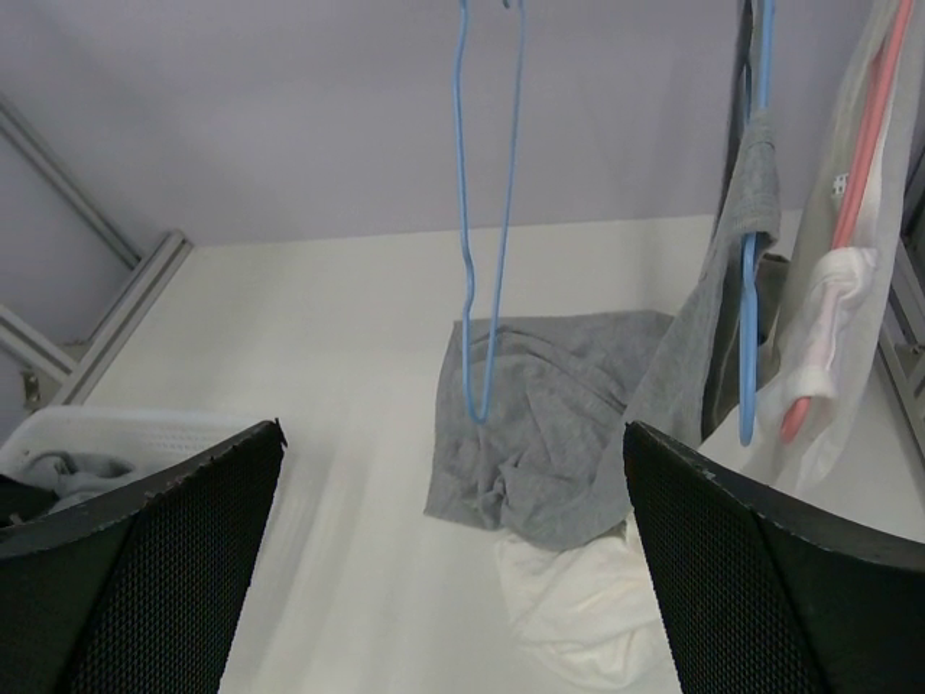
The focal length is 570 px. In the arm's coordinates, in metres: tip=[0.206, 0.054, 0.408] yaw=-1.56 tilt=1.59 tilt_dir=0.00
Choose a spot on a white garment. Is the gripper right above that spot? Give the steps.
White garment: at (583, 606)
Going straight down, the gripper lands: below the image
Gap right in the image ≈ 0.020 m
Gap up in the image ≈ 0.057 m
Image right, in the arm's axes = (cos(yaw), sin(yaw)) = (cos(-1.56), sin(-1.56)) = (0.011, -1.000)
Image up, in the arm's axes = (-sin(yaw), cos(yaw)) = (1.000, 0.011)
Move = gap right × image right + gap up × image up = 0.020 × (0.011, -1.000) + 0.057 × (1.000, 0.011) = (0.057, -0.019) m
Goal = tip + move = (0.206, 0.054) + (0.057, -0.019) = (0.263, 0.035) m
Length of the move = √(0.057² + (-0.019)²) = 0.060 m
Lined up (within 0.02 m)? 0.060 ≥ 0.02, so no
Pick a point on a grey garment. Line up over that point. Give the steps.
Grey garment: at (518, 473)
Going straight down, the gripper lands: below the image
Gap right in the image ≈ -0.027 m
Gap up in the image ≈ 0.194 m
Image right, in the arm's axes = (cos(yaw), sin(yaw)) = (cos(-1.56), sin(-1.56)) = (0.011, -1.000)
Image up, in the arm's axes = (-sin(yaw), cos(yaw)) = (1.000, 0.011)
Move = gap right × image right + gap up × image up = -0.027 × (0.011, -1.000) + 0.194 × (1.000, 0.011) = (0.194, 0.029) m
Goal = tip + move = (0.206, 0.054) + (0.194, 0.029) = (0.400, 0.083) m
Length of the move = √(0.194² + 0.029²) = 0.196 m
Lined up before moving (within 0.02 m)? 0.196 ≥ 0.02, so no
